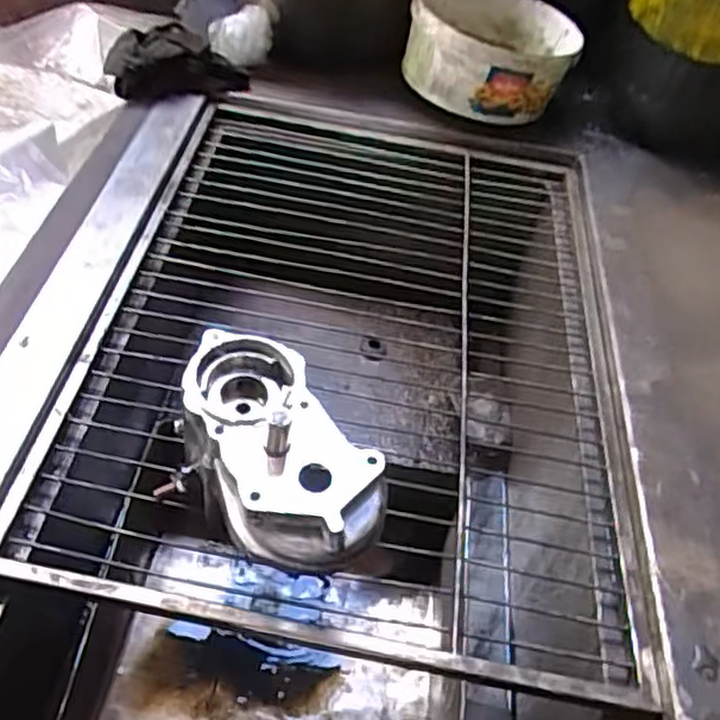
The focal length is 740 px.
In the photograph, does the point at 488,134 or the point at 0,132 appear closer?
the point at 488,134

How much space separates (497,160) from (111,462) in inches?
23.11

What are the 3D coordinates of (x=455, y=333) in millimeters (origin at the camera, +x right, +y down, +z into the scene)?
(84, -23, 678)

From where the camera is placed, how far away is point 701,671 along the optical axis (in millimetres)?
465

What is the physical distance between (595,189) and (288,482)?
614mm

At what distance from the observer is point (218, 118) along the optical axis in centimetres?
86.4

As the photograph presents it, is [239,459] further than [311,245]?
No

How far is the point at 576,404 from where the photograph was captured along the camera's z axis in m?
0.650

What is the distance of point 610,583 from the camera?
0.527 metres

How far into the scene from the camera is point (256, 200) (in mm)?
766

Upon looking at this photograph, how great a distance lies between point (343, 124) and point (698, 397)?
1.642 ft

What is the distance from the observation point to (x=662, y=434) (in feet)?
1.984

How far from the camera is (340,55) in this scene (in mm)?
912

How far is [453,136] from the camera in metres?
0.891

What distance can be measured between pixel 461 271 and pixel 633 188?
0.281 metres

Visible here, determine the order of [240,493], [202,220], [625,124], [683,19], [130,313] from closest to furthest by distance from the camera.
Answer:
[240,493] → [130,313] → [202,220] → [683,19] → [625,124]

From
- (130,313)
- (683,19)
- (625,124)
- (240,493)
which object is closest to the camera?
(240,493)

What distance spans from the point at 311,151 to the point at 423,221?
0.168 m

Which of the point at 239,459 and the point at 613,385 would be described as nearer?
the point at 239,459

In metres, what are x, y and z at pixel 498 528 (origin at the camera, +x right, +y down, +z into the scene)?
(0.097, 0.121, 0.536)

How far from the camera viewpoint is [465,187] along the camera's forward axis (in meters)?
0.860

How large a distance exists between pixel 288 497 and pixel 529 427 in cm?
27.7

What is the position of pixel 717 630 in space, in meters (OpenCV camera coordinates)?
(0.224, 0.172, 0.486)
